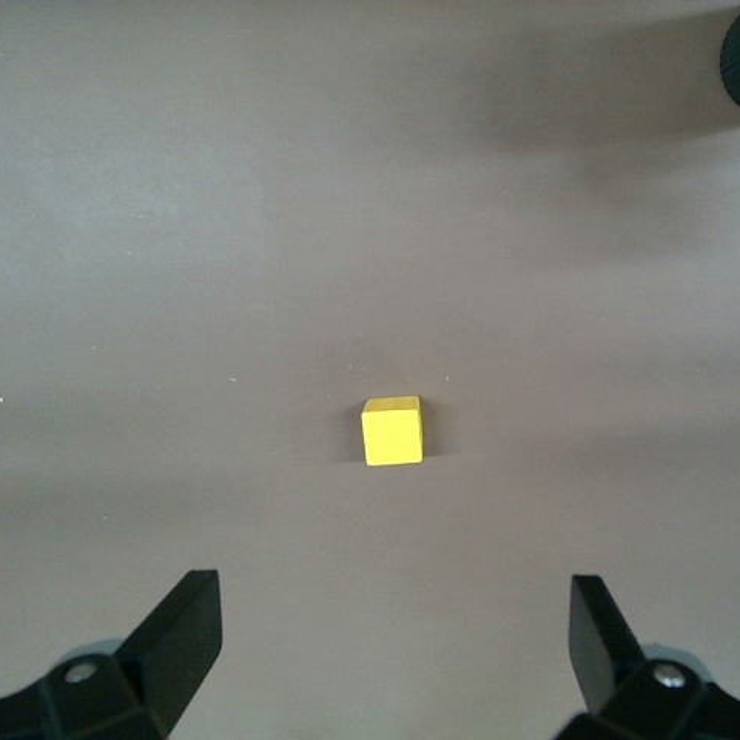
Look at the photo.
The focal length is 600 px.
Is the yellow block leftward or rightward of the gripper? Format: JSON
Answer:
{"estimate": "left"}
Suppose you drive the end effector forward by 6.4 inches. Would you still come up short of the yellow block? Format: JSON
Answer:
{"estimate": true}
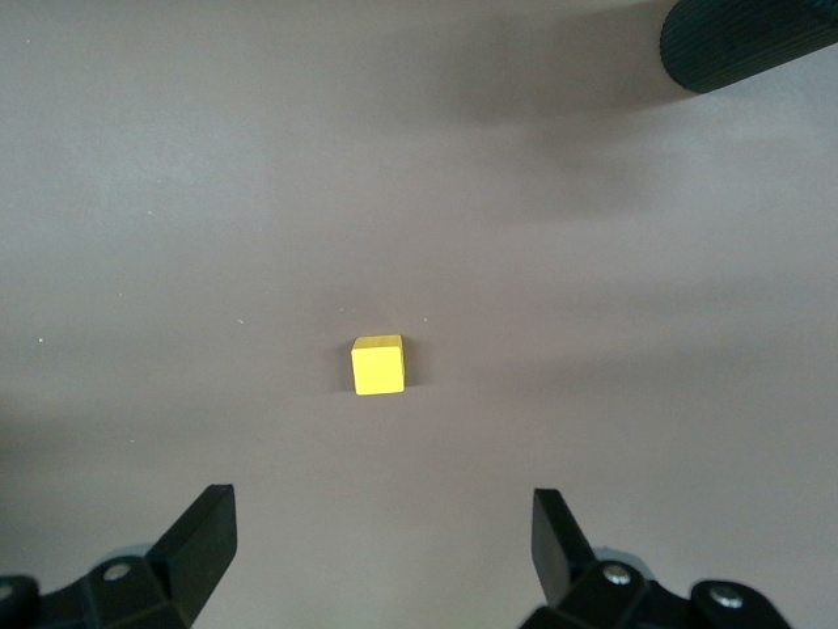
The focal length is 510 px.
Is the yellow block leftward or rightward of the gripper? Format: JSON
Answer:
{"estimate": "left"}
Suppose you drive the end effector forward by 19 inches. Would you still come up short of the dark cylinder? Format: JSON
Answer:
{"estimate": false}
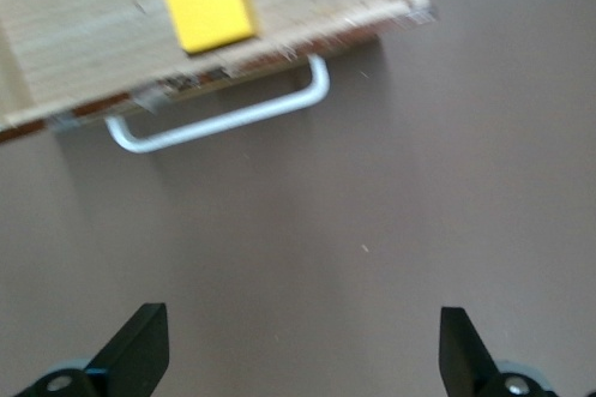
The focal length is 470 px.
Suppose you drive the end effector forward by 15 inches. Would you still come up short of the white handle? Format: JSON
Answer:
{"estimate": false}
